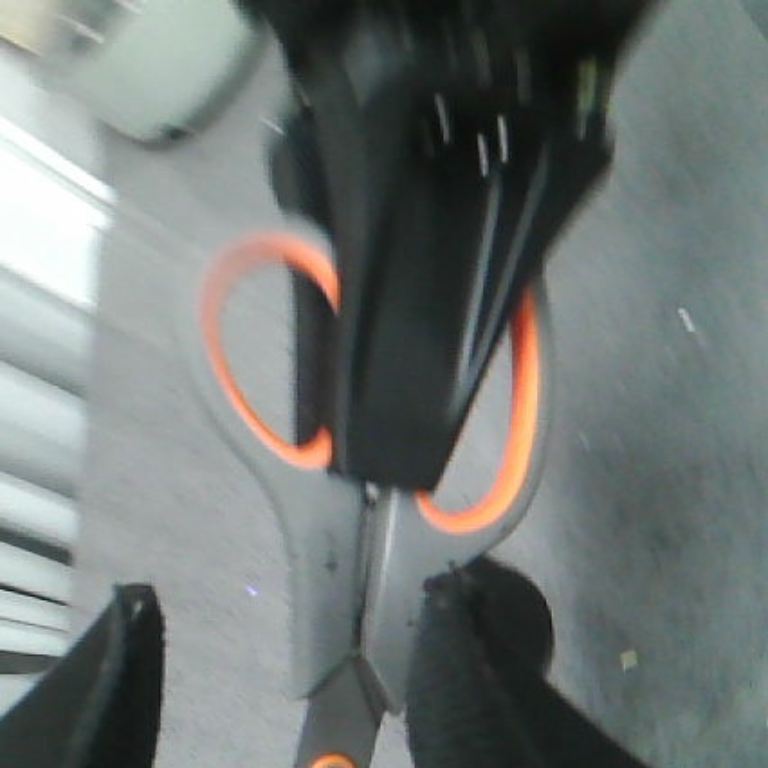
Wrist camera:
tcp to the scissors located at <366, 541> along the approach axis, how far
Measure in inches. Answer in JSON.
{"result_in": 2.3}
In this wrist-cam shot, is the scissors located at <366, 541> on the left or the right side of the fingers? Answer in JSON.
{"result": "right"}
